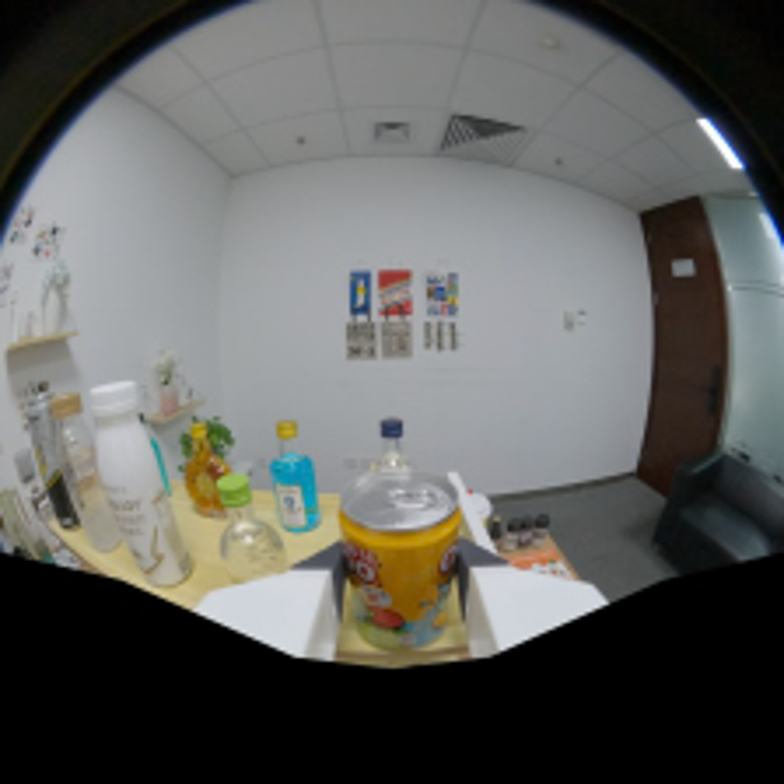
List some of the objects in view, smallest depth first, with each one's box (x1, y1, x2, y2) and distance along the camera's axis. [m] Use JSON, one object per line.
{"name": "clear glass bottle", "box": [217, 472, 287, 581], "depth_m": 0.132}
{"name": "blue liquid bottle", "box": [270, 420, 322, 532], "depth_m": 0.231}
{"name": "amber liquid bottle", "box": [186, 424, 231, 518], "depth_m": 0.240}
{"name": "clear glass bottle", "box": [500, 518, 518, 553], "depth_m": 0.614}
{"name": "green potted plant", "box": [154, 350, 182, 413], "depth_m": 1.185}
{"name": "green potted plant", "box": [178, 416, 234, 472], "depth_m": 1.290}
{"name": "wall poster", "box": [378, 270, 413, 315], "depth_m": 1.844}
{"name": "wall poster", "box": [427, 273, 458, 318], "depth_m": 1.855}

